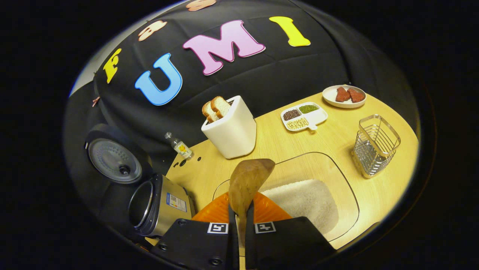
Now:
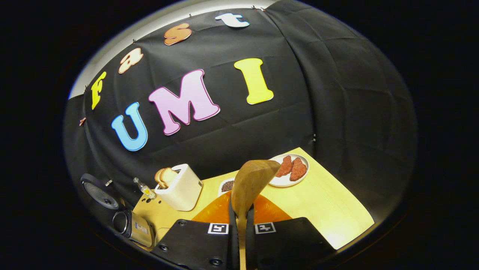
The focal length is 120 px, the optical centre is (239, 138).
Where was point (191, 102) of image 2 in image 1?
[234, 42]
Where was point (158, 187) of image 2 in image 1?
[208, 122]
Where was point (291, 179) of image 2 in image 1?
[353, 101]
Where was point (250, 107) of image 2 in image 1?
[293, 48]
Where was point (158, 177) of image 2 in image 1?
[208, 106]
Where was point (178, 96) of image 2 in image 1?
[218, 39]
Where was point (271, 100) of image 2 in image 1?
[309, 46]
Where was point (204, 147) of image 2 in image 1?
[252, 85]
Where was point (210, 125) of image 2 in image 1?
[255, 62]
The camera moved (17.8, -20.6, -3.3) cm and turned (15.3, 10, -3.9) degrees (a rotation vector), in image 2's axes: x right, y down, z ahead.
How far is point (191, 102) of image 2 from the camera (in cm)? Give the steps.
Same point in image 1: (234, 42)
Lens distortion: too large to triangulate
Estimated depth ~ 58.2 cm
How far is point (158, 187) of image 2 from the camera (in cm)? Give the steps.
Same point in image 1: (208, 122)
Lens distortion: too large to triangulate
Estimated depth ~ 38.4 cm
